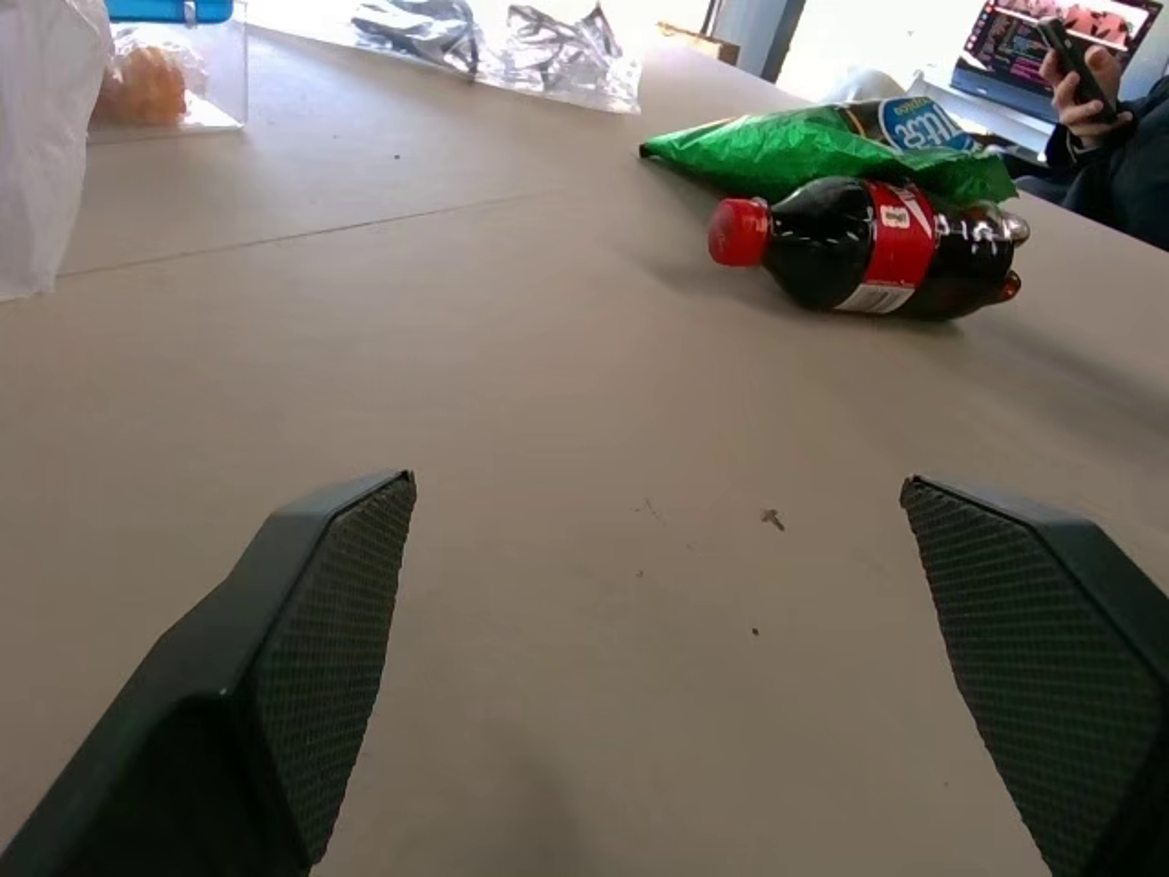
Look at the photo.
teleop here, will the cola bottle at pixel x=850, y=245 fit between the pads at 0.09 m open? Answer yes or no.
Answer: yes
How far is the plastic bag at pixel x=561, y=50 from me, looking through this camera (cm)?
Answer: 53.1
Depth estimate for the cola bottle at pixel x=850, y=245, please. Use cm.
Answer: 31.4
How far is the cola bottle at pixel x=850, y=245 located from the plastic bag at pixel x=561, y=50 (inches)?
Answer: 12.9
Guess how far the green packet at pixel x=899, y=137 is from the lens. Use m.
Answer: 0.382
